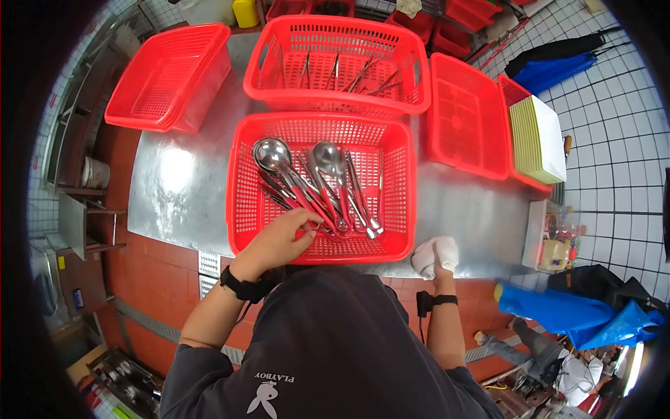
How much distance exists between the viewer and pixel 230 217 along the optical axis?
41.8 cm

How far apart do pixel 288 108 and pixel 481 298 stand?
83.81 inches

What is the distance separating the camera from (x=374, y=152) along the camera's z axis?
0.598 meters

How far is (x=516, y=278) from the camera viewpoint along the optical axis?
933mm

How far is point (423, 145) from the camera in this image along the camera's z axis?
25.07 inches

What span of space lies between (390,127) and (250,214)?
414 mm

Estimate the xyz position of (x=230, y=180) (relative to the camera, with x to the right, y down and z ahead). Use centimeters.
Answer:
(-27.4, -8.0, 41.7)

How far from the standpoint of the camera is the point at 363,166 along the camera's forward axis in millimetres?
594

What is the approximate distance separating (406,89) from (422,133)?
0.157 m

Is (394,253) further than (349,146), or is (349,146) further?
(349,146)

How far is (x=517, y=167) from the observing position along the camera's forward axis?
595 millimetres

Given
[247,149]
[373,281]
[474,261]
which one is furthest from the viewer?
[474,261]

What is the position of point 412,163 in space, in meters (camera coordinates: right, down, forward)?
(0.138, -0.125, 0.486)

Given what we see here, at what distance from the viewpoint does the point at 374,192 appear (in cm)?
60.2

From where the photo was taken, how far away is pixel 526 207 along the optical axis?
2.375 ft

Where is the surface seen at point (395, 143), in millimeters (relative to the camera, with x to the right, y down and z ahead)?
(109, -189, 528)

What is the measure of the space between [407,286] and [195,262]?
64.12 inches

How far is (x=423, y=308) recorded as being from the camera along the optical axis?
1.602ft

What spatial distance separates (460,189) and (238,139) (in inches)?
26.88

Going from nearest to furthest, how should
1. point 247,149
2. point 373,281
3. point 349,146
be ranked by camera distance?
point 373,281 < point 247,149 < point 349,146

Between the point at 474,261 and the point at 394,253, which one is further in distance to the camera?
the point at 474,261

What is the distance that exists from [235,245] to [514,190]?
3.286ft
